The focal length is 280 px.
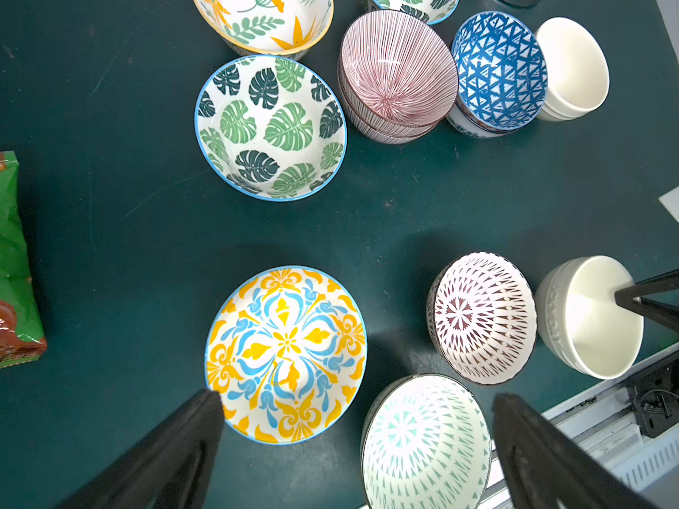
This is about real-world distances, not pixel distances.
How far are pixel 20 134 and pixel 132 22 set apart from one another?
0.435 feet

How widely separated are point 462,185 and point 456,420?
0.770ft

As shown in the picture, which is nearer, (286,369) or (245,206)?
(286,369)

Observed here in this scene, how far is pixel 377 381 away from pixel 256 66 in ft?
0.956

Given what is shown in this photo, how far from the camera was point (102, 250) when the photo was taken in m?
0.249

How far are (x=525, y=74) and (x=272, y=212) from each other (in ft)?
1.023

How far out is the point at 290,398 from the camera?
0.802 feet

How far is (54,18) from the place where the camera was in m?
0.261

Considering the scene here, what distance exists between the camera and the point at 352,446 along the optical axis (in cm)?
27.2

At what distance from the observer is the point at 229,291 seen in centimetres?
26.6

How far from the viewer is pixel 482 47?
1.006 feet

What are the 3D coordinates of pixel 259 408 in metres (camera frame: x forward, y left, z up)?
(0.227, 0.060, -0.110)

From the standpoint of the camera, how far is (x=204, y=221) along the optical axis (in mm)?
268

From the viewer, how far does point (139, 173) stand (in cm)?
26.1

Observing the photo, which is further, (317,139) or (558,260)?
(558,260)

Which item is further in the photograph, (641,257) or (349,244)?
(641,257)

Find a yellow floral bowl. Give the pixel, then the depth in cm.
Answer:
[284,353], 25.8 cm

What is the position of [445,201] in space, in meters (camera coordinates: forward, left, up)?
(0.324, -0.124, 0.058)
